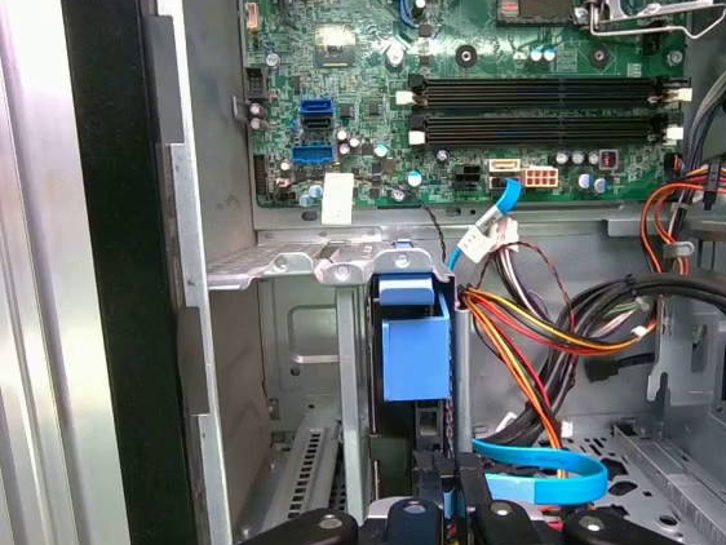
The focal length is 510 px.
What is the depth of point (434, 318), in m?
0.160
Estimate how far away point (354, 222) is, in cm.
29.9
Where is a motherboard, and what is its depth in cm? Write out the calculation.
Location: (434, 82)
Endpoints: (245, 85), (683, 80)
Size in pixels = sqrt((683 - 245)**2 + (85 - 80)**2) = 438 px
Physical size ~ 23.6 cm
Depth = focal length * physical size / size in pixels = 510 * 23.6 / 438 = 27.5 cm
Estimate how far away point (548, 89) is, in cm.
28.1
